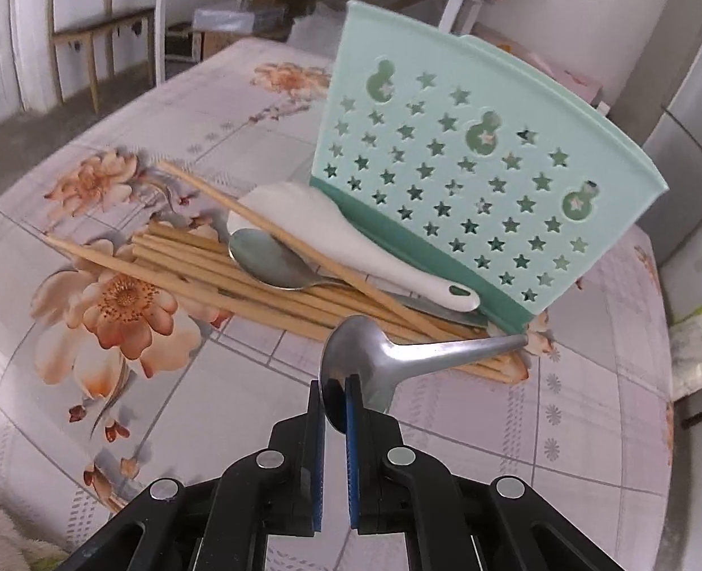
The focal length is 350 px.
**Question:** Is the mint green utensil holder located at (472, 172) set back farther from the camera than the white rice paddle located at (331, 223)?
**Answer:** no

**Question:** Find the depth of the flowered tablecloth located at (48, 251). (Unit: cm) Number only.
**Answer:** 17.7

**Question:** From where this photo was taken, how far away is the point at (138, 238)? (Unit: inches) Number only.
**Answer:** 7.9

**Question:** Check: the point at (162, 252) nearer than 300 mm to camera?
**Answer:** yes

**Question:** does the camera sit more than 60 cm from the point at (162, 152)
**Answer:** no

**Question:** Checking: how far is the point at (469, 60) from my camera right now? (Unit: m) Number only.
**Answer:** 0.134

